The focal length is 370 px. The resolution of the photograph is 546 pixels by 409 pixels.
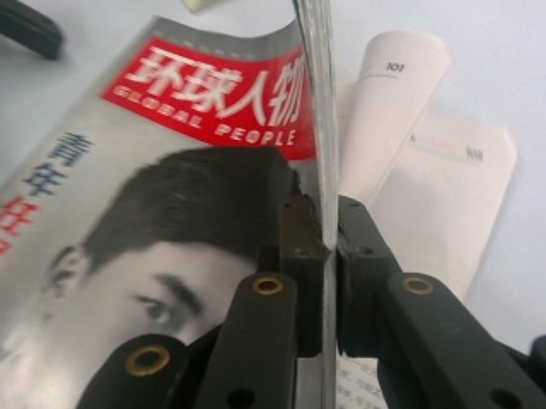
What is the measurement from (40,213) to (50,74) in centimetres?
9.1

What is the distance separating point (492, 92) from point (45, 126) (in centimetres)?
23.8

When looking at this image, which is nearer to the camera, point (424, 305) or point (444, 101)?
point (424, 305)

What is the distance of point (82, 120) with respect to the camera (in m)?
0.20

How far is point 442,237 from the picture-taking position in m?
0.16

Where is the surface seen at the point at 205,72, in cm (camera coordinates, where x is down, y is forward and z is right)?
(-7.4, 20.8, -3.7)

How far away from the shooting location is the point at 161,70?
211mm

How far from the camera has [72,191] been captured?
0.18 meters

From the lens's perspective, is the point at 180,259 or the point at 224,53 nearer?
the point at 180,259

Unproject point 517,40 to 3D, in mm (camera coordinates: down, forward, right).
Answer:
(-94, 204, 139)

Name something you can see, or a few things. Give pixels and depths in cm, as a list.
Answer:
- magazine (183, 195): 17.6 cm

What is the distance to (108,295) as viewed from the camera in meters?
0.16

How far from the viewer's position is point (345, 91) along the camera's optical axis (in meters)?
0.19

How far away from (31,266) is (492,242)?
0.20 metres

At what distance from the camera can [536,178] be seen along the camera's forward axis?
0.17 m

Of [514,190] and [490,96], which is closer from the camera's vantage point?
[514,190]

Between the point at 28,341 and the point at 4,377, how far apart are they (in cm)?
1.4

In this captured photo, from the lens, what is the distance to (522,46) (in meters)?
0.20
